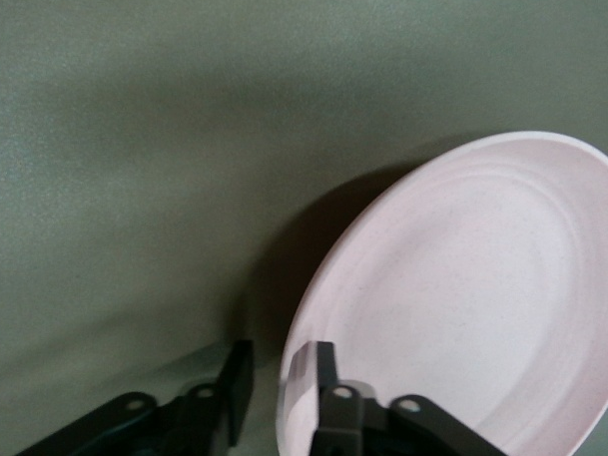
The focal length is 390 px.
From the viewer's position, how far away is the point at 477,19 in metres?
0.153

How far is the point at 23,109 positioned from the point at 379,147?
11.9cm

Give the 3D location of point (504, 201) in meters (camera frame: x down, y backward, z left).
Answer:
(-0.012, -0.166, -0.087)

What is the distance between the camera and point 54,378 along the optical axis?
13.5 centimetres

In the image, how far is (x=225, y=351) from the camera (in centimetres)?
15.3

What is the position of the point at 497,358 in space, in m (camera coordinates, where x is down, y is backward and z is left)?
(0.066, -0.191, -0.097)

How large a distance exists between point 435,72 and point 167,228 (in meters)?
0.119

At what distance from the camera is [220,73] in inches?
5.04

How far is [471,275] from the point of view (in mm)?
172

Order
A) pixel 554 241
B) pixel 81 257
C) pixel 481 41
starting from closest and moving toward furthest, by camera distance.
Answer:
1. pixel 81 257
2. pixel 481 41
3. pixel 554 241

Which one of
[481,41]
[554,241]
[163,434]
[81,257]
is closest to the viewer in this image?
[163,434]

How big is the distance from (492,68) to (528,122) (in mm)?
32

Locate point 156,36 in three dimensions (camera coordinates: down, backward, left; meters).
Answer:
(-0.059, -0.120, 0.046)

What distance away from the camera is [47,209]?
0.399 ft

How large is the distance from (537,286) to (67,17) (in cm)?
21.7

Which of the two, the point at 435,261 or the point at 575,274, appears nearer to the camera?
the point at 435,261

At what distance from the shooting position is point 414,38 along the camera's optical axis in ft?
0.480

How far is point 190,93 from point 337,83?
0.172ft

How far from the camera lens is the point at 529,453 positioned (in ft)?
0.661

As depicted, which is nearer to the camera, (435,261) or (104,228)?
(104,228)

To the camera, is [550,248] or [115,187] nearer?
[115,187]

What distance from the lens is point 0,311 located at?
4.89 inches

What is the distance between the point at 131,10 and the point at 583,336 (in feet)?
0.816
